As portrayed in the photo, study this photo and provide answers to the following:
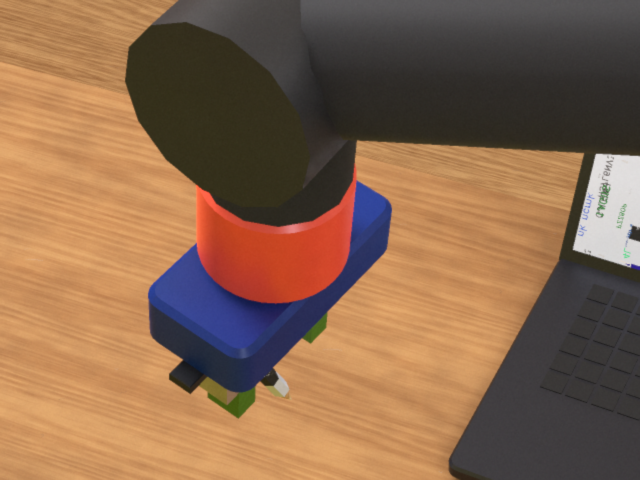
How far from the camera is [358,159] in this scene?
1.420m

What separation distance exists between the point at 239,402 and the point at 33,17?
2.134 m

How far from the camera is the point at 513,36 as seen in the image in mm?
598

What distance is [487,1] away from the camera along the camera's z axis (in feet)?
1.999

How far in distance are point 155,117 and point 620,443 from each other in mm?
593

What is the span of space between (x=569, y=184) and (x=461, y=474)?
1.415 metres

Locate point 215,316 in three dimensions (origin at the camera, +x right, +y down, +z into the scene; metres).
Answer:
(-0.046, 0.034, 0.770)

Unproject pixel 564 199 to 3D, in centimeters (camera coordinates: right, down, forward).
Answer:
(35.5, -5.9, 252.0)

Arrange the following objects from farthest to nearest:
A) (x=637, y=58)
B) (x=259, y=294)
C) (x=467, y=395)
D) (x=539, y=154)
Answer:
(x=539, y=154) > (x=467, y=395) > (x=259, y=294) > (x=637, y=58)

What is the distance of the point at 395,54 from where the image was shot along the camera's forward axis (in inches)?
24.68

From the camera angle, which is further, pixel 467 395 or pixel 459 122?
pixel 467 395

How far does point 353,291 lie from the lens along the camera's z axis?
1313 mm

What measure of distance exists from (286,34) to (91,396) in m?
0.646

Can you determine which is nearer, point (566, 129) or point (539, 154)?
point (566, 129)

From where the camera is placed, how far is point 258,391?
1.245m

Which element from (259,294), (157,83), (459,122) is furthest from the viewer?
(259,294)

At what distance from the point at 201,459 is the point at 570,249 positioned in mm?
326

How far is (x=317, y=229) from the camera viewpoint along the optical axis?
2.426 ft

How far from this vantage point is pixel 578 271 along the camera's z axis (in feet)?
4.277

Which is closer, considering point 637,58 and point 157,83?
point 637,58

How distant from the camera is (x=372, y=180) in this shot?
1.402 meters

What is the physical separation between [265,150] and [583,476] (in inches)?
22.48

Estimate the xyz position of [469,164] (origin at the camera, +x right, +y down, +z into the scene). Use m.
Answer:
(0.223, -0.112, 2.581)
